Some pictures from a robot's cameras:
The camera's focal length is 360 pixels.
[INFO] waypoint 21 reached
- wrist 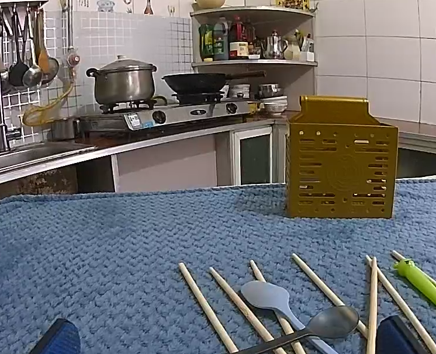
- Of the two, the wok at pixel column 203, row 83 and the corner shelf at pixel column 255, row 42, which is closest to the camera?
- the wok
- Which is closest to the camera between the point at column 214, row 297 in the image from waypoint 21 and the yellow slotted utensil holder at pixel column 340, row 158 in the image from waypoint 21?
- the point at column 214, row 297 in the image from waypoint 21
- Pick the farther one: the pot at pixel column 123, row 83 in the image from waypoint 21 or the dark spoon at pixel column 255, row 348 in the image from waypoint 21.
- the pot
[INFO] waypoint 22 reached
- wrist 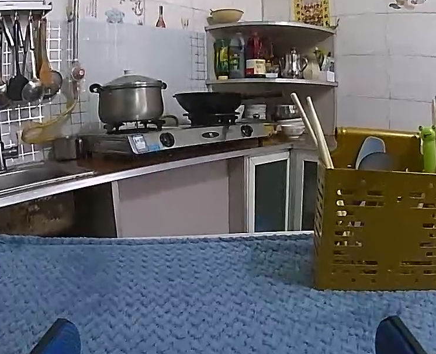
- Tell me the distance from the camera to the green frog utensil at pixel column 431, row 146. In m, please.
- 0.365 m
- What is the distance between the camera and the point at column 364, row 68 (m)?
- 1.885 m
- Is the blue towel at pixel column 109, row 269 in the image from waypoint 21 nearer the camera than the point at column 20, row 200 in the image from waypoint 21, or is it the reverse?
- the blue towel at pixel column 109, row 269 in the image from waypoint 21
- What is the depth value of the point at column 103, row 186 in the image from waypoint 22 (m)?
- 1.016 m
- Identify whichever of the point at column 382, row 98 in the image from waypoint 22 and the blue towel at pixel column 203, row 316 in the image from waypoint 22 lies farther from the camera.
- the point at column 382, row 98 in the image from waypoint 22
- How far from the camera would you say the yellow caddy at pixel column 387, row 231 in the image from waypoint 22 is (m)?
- 0.335 m
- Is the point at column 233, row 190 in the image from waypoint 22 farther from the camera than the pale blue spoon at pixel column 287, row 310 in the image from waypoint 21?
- yep
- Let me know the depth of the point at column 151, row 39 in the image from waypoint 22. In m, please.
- 1.717 m
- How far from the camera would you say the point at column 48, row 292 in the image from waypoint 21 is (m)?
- 0.315 m
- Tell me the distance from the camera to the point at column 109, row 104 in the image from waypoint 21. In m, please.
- 1.355 m
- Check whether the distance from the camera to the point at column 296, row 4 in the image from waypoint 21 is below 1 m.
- nope
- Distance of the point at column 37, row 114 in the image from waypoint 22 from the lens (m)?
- 1.329 m
